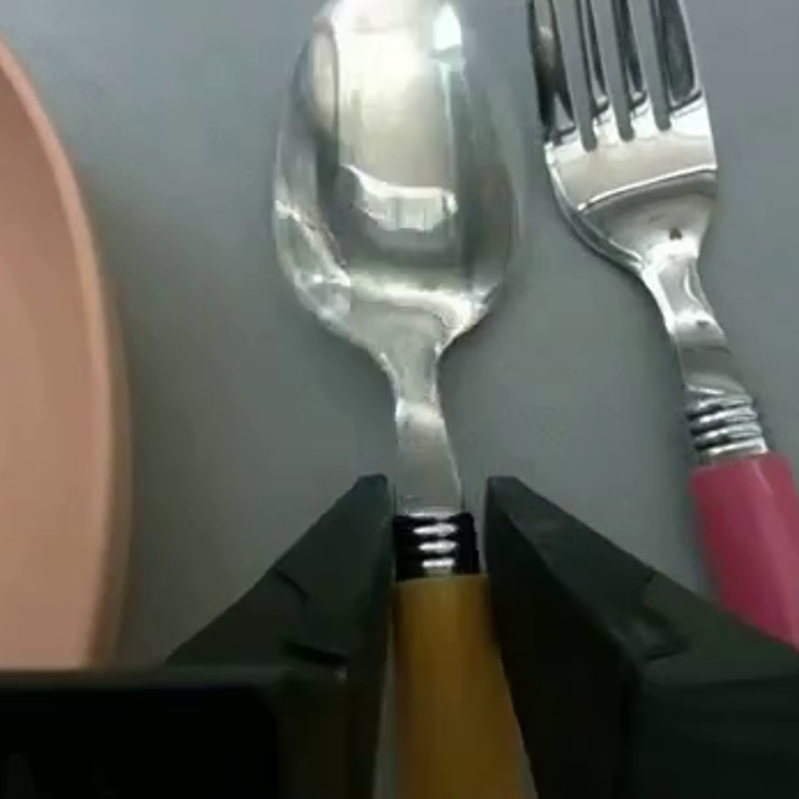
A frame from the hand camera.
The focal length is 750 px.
(1) Suppose the spoon @ (399,187) is moved to where the fork @ (689,279) now sits. Which way does it go in the image, left or right?
Solution: right
(2) Measuring how far the fork @ (689,279) is from the spoon @ (399,187), with the tape's end hooked on the fork @ (689,279), which way does the tape run across the photo: right or left?
Solution: left
